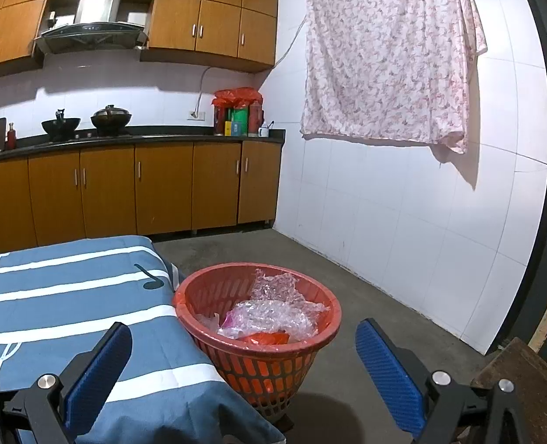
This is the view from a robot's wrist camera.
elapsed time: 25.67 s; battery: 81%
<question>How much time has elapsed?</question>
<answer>25.67 s</answer>
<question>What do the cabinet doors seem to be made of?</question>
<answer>Brown wood</answer>
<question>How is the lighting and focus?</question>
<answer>The room is evenly lit and the image is mostly sharp.</answer>
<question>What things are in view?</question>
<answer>A striped blue cloth, a red basket holding plastic bags, wooden cabinets, a range hood, pots on a dark counter, a hanging floral curtain and two gripper fingers.</answer>
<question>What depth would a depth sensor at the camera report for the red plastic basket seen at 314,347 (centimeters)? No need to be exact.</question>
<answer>34</answer>
